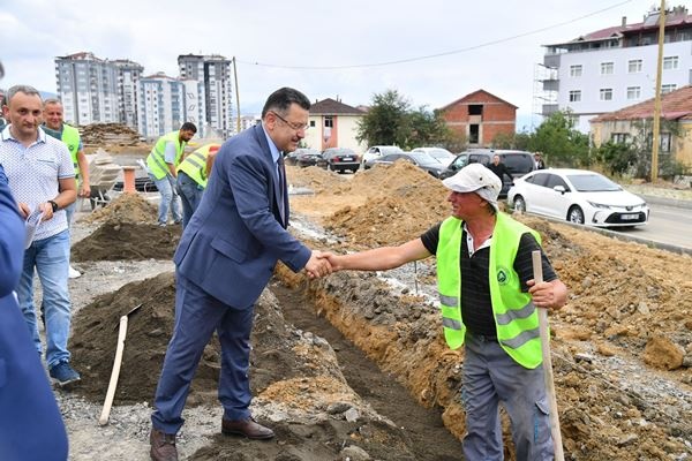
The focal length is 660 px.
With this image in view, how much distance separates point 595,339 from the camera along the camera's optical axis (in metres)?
7.16

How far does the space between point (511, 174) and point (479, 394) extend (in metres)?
18.2

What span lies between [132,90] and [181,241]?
73722mm

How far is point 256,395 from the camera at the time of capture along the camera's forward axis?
4.71 m

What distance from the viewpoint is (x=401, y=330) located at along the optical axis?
6.77 m

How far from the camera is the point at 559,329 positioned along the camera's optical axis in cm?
746

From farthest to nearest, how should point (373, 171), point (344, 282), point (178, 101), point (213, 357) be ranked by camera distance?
point (178, 101), point (373, 171), point (344, 282), point (213, 357)

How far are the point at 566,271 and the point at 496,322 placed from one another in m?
6.51

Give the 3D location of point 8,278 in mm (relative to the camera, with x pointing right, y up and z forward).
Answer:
(-812, -115, 1584)

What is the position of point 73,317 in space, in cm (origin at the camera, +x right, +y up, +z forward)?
(-290, -93, 699)

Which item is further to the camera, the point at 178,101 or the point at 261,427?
the point at 178,101

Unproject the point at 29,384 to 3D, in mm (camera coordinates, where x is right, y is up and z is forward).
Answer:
(-846, -411, 1759)

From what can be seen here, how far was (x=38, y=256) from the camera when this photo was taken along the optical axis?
4.59 m

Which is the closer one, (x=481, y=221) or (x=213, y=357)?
(x=481, y=221)

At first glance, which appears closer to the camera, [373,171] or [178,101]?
[373,171]

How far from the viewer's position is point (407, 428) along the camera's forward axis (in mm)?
5113

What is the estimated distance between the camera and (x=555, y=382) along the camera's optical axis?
4.91 metres

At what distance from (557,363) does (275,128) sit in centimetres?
302

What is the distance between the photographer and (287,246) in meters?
3.67

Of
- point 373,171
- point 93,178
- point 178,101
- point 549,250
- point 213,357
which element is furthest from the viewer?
point 178,101

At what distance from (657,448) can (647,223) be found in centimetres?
1412

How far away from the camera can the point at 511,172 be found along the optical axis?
829 inches

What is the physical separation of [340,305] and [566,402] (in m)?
3.86
